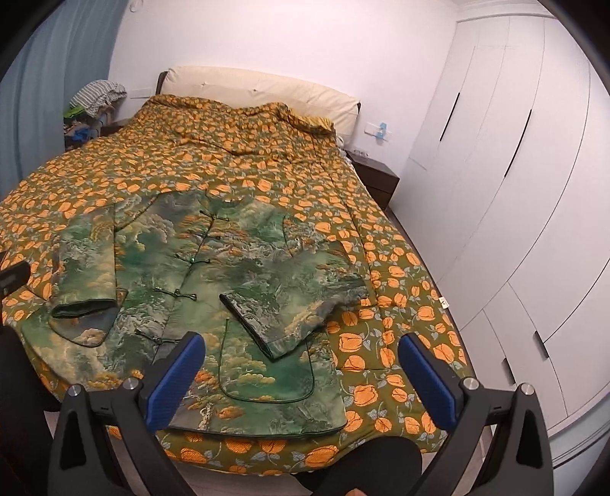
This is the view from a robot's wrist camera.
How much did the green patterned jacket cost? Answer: Can't tell from the photo.
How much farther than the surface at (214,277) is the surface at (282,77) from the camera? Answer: 98.6 centimeters
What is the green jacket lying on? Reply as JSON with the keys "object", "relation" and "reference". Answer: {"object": "green jacket", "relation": "on", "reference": "bed"}
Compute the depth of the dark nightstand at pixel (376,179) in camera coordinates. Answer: 174.5 centimeters
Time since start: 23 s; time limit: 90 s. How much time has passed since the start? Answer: 23 seconds have passed since the start.
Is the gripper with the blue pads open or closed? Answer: The gripper is open.
